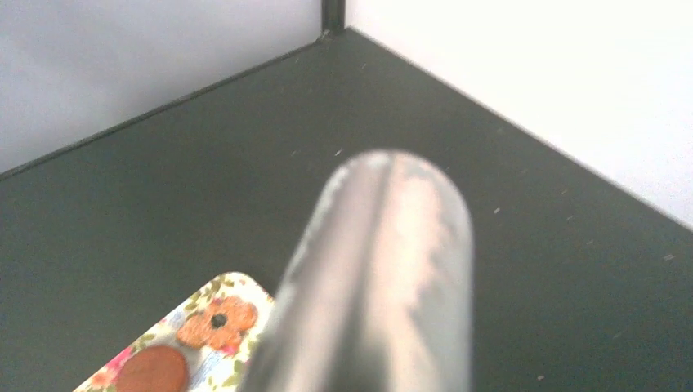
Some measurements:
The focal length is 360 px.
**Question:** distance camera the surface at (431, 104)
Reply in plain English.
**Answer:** The distance from the camera to the surface at (431, 104) is 17.6 in.

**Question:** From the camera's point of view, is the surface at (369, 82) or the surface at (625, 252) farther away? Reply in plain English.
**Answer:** Checking the surface at (625, 252) against the surface at (369, 82), the farther from the camera turns out to be the surface at (369, 82).

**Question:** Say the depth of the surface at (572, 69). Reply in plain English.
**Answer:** The distance between the lens and the surface at (572, 69) is 14.3 in.

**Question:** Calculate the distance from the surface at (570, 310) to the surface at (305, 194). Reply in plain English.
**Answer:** The segment joining the surface at (570, 310) and the surface at (305, 194) has a length of 9.9 in.

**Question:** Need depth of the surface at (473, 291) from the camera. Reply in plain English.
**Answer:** The distance from the camera to the surface at (473, 291) is 11.6 in.

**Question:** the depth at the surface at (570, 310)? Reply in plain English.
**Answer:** From the lens, the surface at (570, 310) is about 11.2 in away.

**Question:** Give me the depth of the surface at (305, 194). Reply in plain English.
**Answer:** The estimated depth of the surface at (305, 194) from the camera is 13.9 in.

